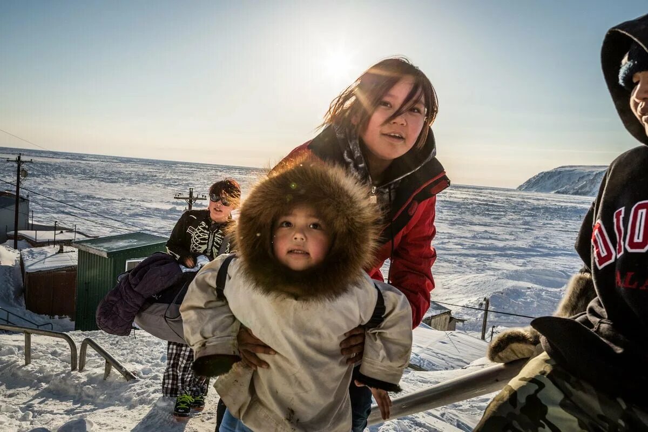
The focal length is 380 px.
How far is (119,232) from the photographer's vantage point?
3155 cm

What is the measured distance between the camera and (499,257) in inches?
1422

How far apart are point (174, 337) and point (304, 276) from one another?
3.87 ft

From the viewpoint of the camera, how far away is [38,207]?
138ft

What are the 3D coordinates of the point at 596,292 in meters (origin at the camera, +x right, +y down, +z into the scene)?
(0.93, 0.26, 1.28)

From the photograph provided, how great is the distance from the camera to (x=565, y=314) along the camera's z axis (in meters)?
1.51

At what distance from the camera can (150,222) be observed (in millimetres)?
36688

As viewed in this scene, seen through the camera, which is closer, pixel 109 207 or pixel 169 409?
pixel 169 409

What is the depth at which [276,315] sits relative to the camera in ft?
4.85

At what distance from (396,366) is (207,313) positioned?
801 millimetres

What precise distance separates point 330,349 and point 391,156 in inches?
36.4

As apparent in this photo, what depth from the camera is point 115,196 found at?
52719mm

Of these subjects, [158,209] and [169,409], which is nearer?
[169,409]

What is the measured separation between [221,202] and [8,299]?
57.7 ft

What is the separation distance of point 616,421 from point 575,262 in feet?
144

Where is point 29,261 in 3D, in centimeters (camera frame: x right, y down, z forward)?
(-1260, 195, 1612)

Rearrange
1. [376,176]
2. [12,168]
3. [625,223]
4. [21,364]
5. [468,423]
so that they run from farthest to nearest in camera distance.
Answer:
1. [12,168]
2. [21,364]
3. [468,423]
4. [376,176]
5. [625,223]

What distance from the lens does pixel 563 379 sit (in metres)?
1.17

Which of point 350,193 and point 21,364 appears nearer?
point 350,193

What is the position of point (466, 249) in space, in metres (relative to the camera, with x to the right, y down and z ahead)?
(14.72, 3.43, 39.00)

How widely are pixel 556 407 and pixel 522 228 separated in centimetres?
6061

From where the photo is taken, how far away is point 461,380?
1.45m

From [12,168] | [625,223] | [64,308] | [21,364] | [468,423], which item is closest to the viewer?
[625,223]
